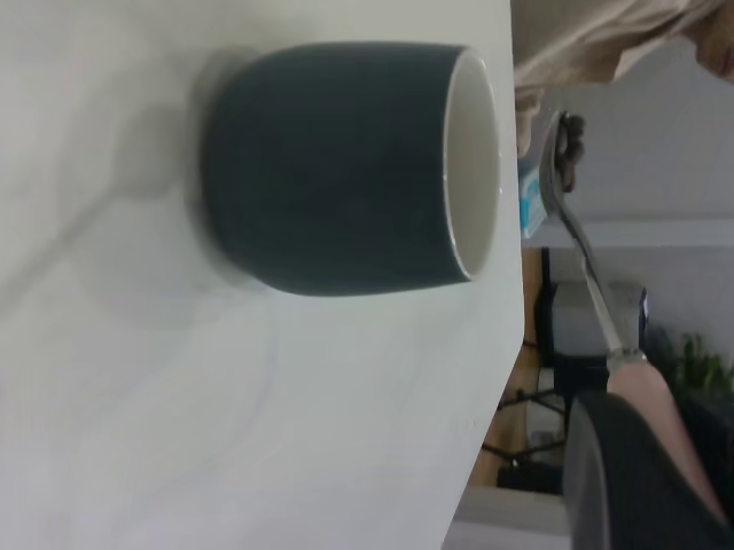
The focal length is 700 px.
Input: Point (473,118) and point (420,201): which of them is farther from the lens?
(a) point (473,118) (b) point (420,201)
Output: a
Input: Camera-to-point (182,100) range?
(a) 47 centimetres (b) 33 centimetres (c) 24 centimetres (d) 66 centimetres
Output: c
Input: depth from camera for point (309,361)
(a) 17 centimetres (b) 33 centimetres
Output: b
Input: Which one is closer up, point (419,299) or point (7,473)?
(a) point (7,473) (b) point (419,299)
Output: a
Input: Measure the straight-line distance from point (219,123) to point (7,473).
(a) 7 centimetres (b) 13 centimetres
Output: b
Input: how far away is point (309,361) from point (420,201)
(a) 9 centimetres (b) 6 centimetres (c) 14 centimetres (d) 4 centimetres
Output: c
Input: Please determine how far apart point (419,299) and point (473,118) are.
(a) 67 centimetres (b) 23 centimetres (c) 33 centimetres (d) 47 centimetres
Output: b
